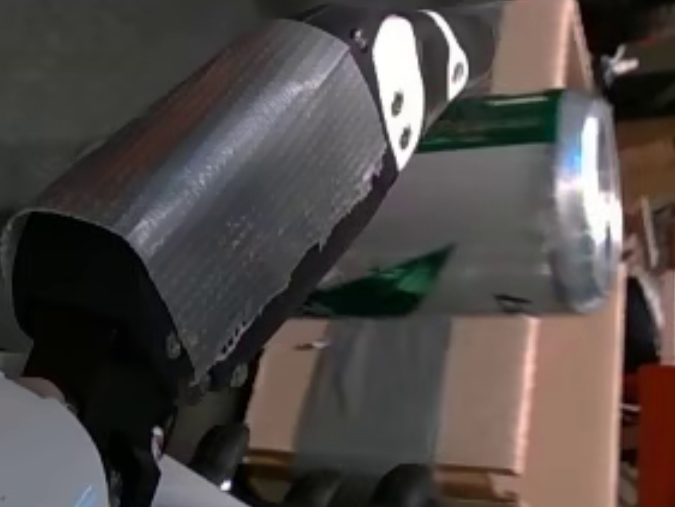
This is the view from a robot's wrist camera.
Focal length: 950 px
<question>If you measured from the camera, would the point at (604, 20) or the point at (3, 133) be closer?
(A) the point at (3, 133)
(B) the point at (604, 20)</question>
<answer>A</answer>
<question>If you measured from the camera, would the point at (517, 224) or the point at (647, 493) be closer?
(A) the point at (647, 493)
(B) the point at (517, 224)</question>
<answer>B</answer>
<question>If you measured from the camera, would the point at (664, 159) or the point at (505, 73) be closer?
(A) the point at (664, 159)
(B) the point at (505, 73)</question>
<answer>B</answer>
<question>I want to know how far the point at (438, 464) is from the camera.
(A) 52.0 centimetres
(B) 167.0 centimetres
(C) 29.0 centimetres
(D) 93.2 centimetres</question>
<answer>C</answer>
<question>how far apart the point at (438, 464) and the point at (647, 493)
(A) 125.4 centimetres
(B) 57.6 centimetres
(C) 84.9 centimetres</question>
<answer>A</answer>
<question>Estimate, in the real 3D scene, the distance from the point at (505, 73) to the point at (604, 20).
(A) 93.7 centimetres
(B) 176.6 centimetres</question>
<answer>B</answer>
